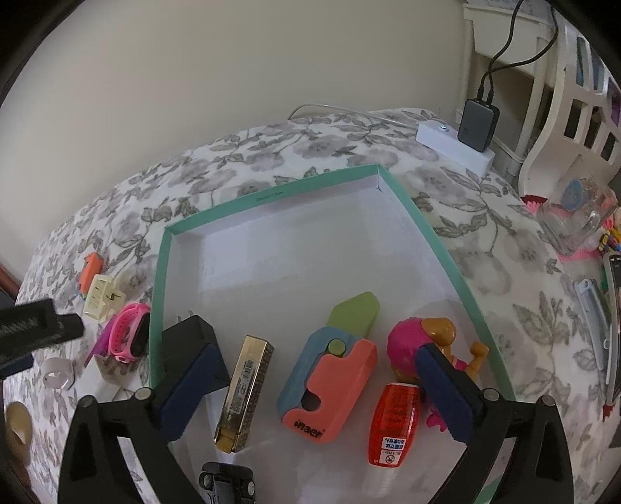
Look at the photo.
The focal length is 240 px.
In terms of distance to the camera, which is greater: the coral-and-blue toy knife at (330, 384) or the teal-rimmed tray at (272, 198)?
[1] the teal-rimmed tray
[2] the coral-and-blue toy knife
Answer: 1
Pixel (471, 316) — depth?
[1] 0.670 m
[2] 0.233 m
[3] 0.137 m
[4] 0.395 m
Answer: 3
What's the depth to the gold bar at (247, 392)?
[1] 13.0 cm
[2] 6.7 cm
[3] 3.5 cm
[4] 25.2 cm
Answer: 1
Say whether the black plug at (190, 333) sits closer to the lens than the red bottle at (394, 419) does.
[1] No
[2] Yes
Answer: 1
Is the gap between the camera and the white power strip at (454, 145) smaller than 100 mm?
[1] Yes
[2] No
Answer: 2
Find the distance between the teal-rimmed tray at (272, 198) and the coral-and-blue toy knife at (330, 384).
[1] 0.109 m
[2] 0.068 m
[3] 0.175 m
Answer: 3
